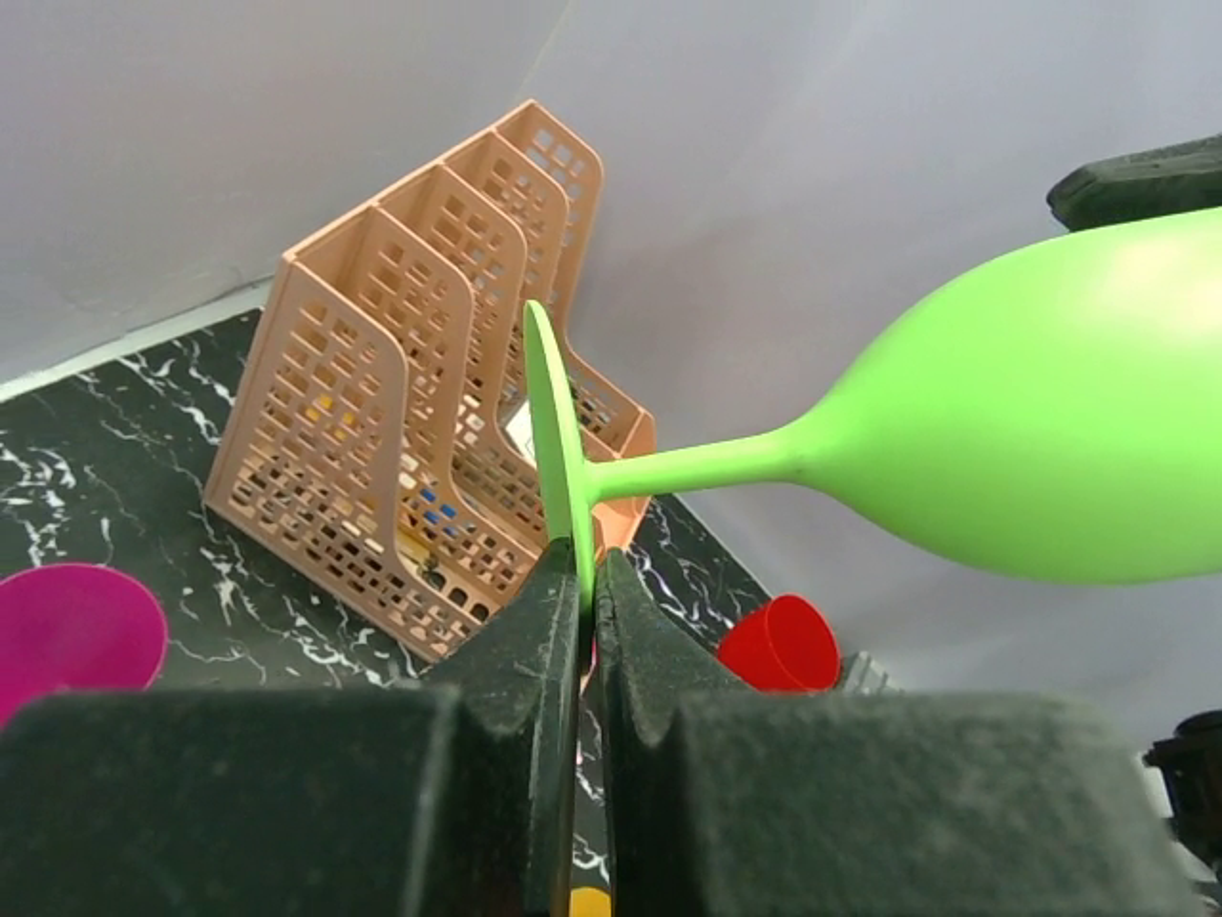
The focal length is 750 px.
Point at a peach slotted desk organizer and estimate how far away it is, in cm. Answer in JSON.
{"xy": [367, 459], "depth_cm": 48.4}
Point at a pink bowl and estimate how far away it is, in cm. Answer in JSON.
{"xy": [83, 629], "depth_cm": 38.8}
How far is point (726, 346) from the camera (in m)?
0.825
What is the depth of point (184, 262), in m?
0.625
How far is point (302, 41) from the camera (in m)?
0.547
